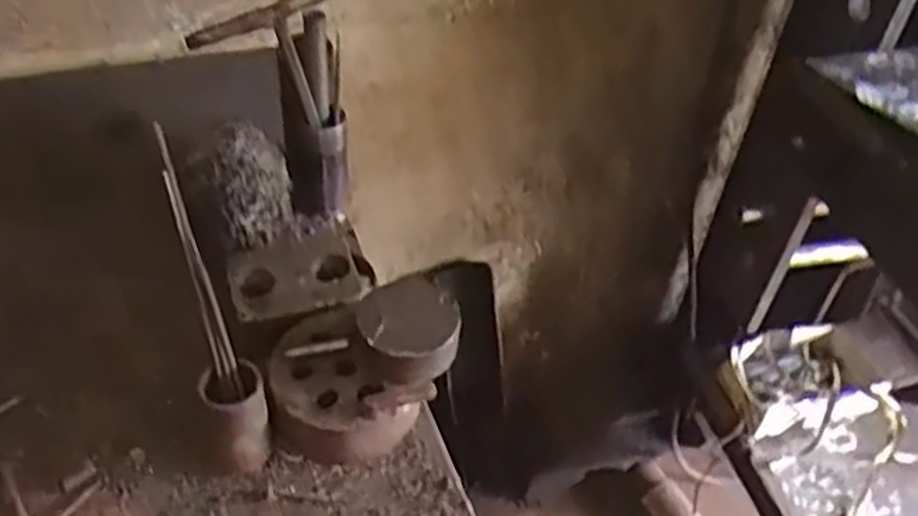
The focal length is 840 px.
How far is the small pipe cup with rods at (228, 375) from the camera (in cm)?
54.1
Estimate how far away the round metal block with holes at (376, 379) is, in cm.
61.3
